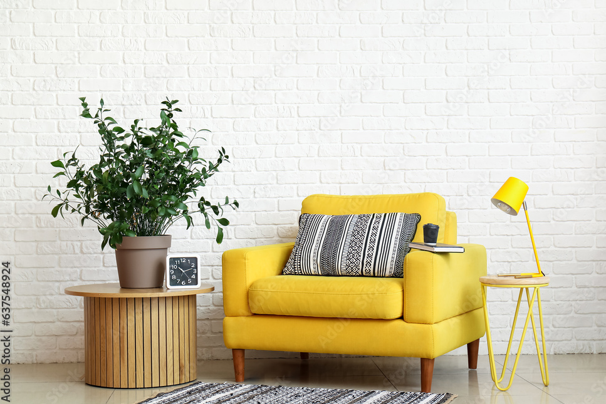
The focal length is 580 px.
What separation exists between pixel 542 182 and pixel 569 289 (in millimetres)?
649

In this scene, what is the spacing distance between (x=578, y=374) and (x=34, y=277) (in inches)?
117

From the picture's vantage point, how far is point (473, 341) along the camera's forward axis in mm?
2924

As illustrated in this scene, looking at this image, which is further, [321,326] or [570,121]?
[570,121]

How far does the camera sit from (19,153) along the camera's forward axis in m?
3.35

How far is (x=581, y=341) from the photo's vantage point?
338 cm

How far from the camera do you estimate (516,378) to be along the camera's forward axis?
9.10 feet

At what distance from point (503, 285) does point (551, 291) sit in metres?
1.13

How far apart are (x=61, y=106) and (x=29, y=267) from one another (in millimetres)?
953

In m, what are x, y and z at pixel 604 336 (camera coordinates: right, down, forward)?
(1.76, 0.79, 3.38)

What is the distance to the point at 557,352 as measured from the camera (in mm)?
3382

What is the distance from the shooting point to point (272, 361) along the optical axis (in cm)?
329

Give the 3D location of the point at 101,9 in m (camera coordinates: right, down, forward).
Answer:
(-1.18, -1.13, 3.41)

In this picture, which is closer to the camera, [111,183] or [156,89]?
[111,183]

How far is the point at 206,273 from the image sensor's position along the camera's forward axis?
3.41m

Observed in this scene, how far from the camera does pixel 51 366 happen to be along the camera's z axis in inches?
127

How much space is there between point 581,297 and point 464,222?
31.9 inches

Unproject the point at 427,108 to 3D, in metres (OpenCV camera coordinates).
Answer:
(0.74, -0.56, 3.44)

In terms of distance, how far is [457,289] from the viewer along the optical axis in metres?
2.63

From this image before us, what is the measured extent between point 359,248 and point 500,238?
106cm

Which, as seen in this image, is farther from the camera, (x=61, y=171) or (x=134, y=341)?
(x=61, y=171)
